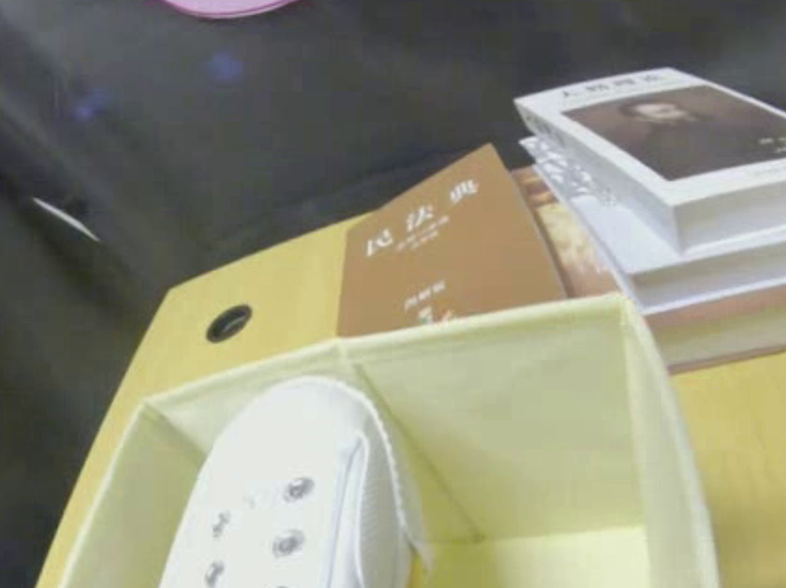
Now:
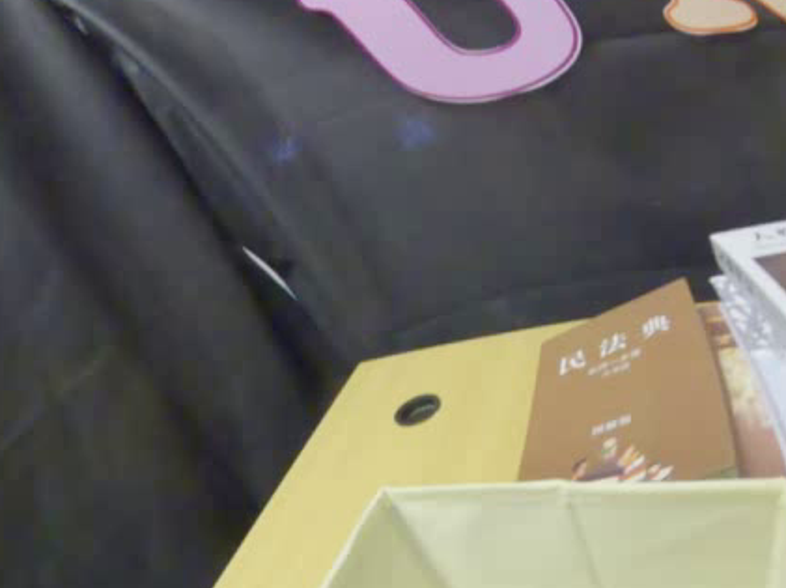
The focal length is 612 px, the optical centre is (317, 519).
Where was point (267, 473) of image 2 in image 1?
[92, 422]
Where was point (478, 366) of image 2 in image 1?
[287, 269]
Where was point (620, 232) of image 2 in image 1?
[430, 122]
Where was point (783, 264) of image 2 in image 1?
[595, 113]
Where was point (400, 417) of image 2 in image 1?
[211, 334]
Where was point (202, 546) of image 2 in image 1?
[42, 514]
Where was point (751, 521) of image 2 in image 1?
[591, 352]
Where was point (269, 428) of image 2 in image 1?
[90, 380]
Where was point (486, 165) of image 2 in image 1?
[268, 71]
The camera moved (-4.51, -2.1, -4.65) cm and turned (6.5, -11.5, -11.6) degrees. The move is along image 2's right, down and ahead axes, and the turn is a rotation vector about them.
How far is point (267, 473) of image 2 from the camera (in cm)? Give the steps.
Same point in image 1: (92, 422)
Lens distortion: too large to triangulate
Depth by eye ≈ 98.3 cm
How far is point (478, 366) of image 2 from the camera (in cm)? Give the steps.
Same point in image 1: (287, 269)
Lens distortion: too large to triangulate
Depth by eye ≈ 68.1 cm
